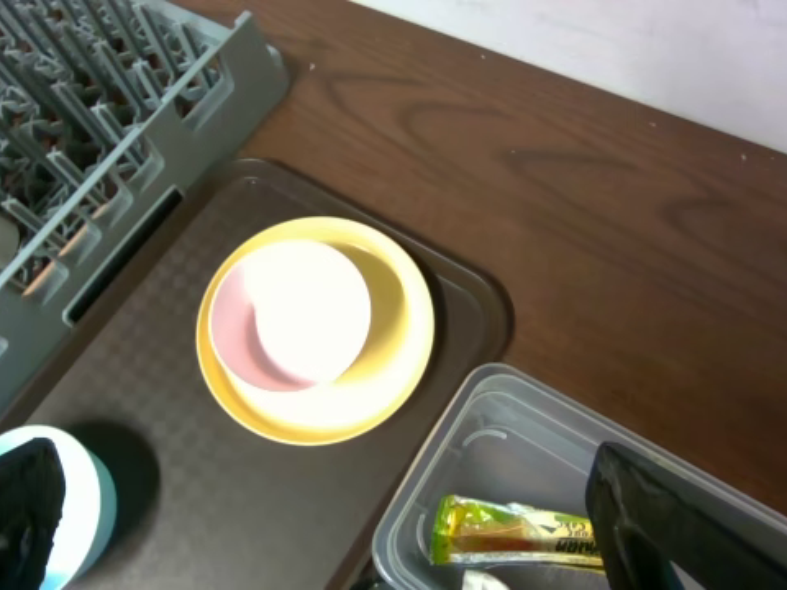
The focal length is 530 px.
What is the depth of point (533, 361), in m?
0.398
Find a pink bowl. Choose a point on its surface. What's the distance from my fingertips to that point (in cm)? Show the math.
Where the fingertips would meet: pixel (317, 487), depth: about 9.5 cm
Pink bowl: pixel (287, 318), depth: about 43.4 cm
Ahead = object depth - fingertip depth = 43.4 - 9.5 = 33.9 cm
Right of the fingertips: about -2.5 cm
Down from the fingertips: about -1.3 cm
Distance = sqrt(ahead^2 + right^2 + down^2) = sqrt(33.9^2 + (-2.5)^2 + (-1.3)^2) = 34.0 cm
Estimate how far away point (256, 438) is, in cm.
40.3
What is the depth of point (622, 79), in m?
0.465
